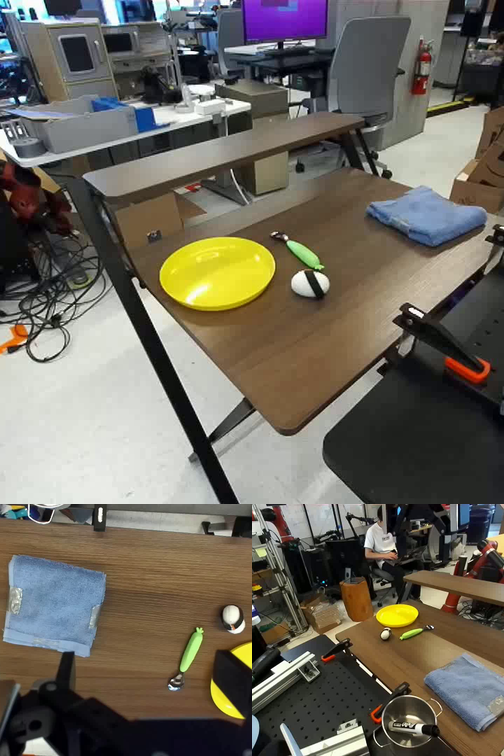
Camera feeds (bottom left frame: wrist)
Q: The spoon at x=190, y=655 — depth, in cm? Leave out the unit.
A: 51.1
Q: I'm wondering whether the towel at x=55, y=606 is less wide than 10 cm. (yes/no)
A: No
